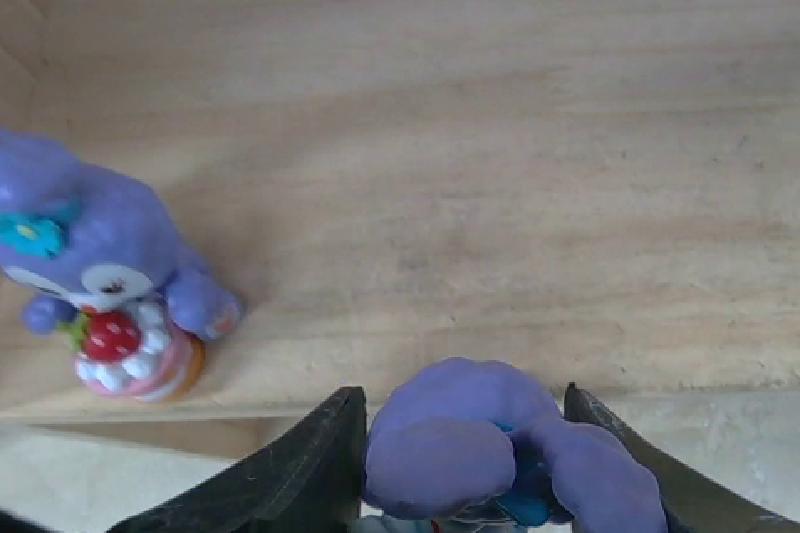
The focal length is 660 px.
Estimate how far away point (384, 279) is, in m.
0.181
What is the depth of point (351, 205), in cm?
18.8
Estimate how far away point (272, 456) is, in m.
0.101
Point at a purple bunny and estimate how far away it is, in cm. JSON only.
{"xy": [83, 233], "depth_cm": 12.9}
